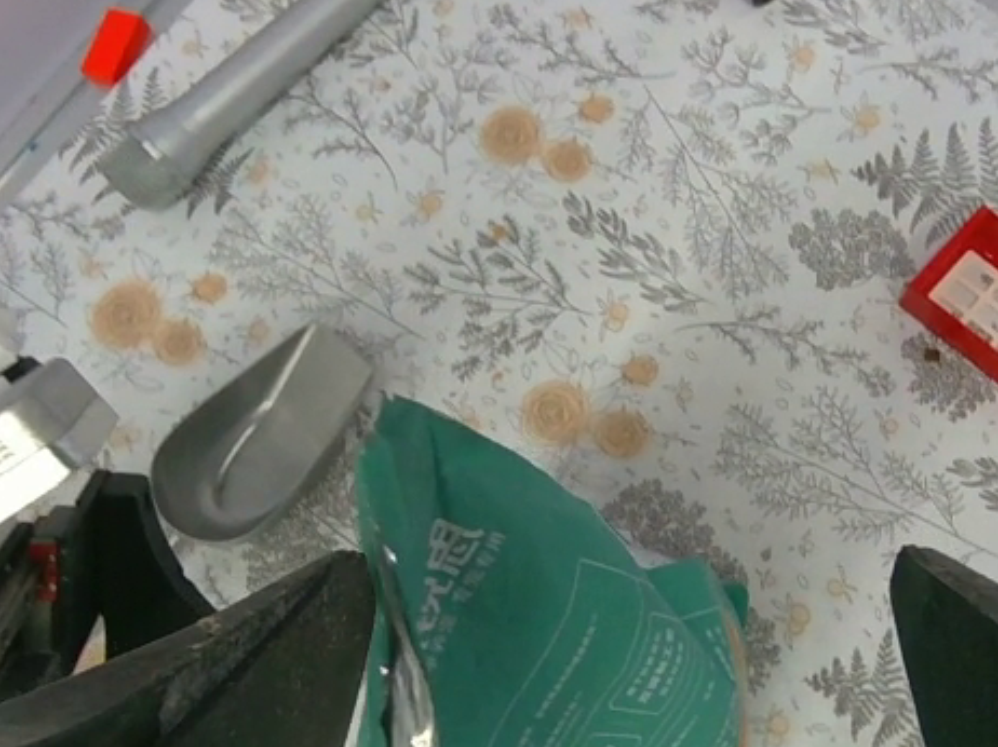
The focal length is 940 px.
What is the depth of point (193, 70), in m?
0.613
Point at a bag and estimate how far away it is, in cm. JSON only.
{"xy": [554, 739], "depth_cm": 24.8}
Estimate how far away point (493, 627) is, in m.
0.215
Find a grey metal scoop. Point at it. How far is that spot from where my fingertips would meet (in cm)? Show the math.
Where the fingertips would meet: pixel (630, 564), depth ≈ 14.9 cm
Grey metal scoop: pixel (240, 454), depth ≈ 55.3 cm
Ahead = object depth − fingertip depth = 55.3 − 14.9 = 40.4 cm
Right of the fingertips ≈ -23.3 cm
Down from the fingertips ≈ -1.5 cm
Straight-line distance = √(ahead² + right² + down²) = √(40.4² + (-23.3)² + (-1.5)²) = 46.7 cm
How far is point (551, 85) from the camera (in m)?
0.590
